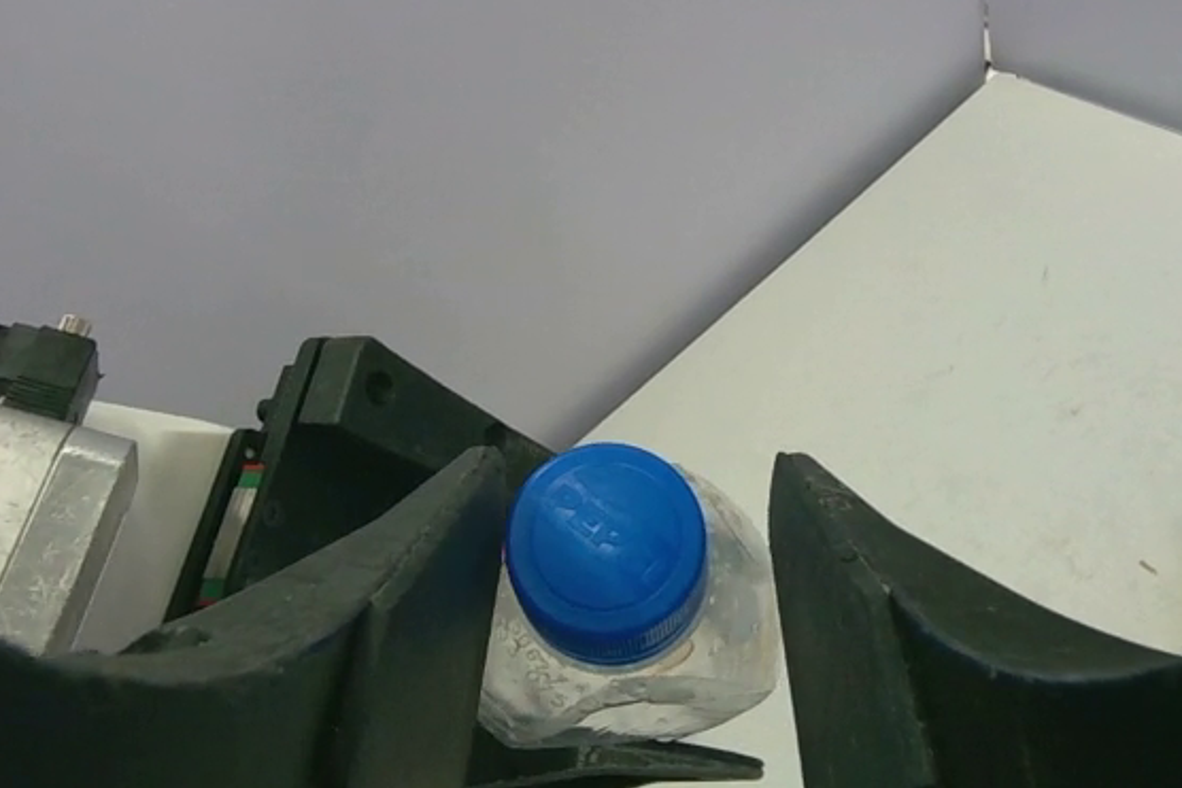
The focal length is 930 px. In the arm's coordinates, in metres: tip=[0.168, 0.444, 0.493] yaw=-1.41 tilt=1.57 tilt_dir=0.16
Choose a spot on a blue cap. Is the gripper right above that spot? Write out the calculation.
Blue cap: pixel (604, 549)
Where the gripper would land: (749, 643)
Error right in the image ≈ 0.000 m
Error up in the image ≈ -0.021 m (measured parallel to the ground, though from here the point appears above the landing spot)
Image right, in the arm's axes = (cos(yaw), sin(yaw)) = (cos(-1.41), sin(-1.41)) = (0.160, -0.987)
Image up, in the arm's axes = (-sin(yaw), cos(yaw)) = (0.987, 0.160)
Move = error right × image right + error up × image up = 0.000 × (0.160, -0.987) + (-0.021) × (0.987, 0.160) = (-0.021, -0.003) m
Target = tip + move = (0.168, 0.444) + (-0.021, -0.003) = (0.147, 0.441) m
Distance to move = √((-0.021)² + (-0.003)²) = 0.021 m
Lined up (within 0.02 m)? 0.021 ≥ 0.02, so no
